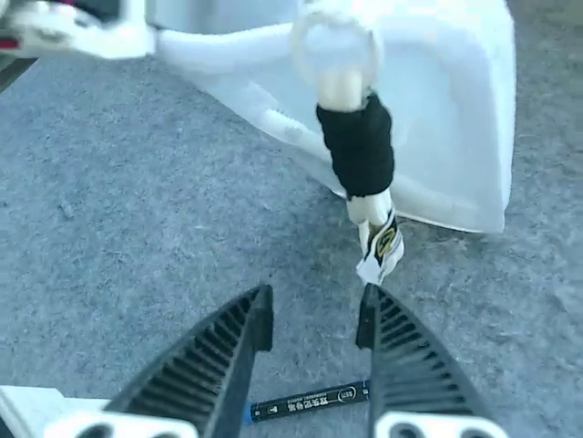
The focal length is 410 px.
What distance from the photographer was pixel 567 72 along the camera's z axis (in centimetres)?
30.5

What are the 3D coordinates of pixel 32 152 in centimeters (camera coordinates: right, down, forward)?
(-27.9, -6.9, 42.5)

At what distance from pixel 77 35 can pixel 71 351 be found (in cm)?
27.2

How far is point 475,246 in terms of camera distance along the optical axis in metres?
0.260

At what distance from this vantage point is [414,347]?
98 millimetres

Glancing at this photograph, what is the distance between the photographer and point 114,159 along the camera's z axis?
1.277ft

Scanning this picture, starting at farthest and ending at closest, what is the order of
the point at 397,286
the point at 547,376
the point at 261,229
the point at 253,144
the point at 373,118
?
the point at 253,144 → the point at 261,229 → the point at 397,286 → the point at 547,376 → the point at 373,118

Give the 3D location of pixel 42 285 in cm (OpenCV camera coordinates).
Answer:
(-21.3, 5.4, 33.8)

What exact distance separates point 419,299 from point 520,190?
100mm

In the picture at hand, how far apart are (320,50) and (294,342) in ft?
0.660

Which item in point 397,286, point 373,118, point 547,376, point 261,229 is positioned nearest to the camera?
point 373,118

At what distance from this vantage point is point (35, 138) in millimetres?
436

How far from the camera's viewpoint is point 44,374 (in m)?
0.297

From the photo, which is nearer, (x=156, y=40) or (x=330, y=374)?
(x=156, y=40)

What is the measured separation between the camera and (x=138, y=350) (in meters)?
0.287

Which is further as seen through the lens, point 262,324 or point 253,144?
point 253,144

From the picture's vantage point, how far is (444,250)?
0.264 m

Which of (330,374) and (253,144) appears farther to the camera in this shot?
(253,144)

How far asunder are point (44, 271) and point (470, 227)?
1.092 feet

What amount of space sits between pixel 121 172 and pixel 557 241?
0.350 m

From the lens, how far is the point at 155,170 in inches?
14.49

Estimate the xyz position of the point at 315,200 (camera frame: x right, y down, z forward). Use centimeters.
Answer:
(1.0, -1.4, 30.8)

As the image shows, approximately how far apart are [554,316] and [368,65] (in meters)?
0.203
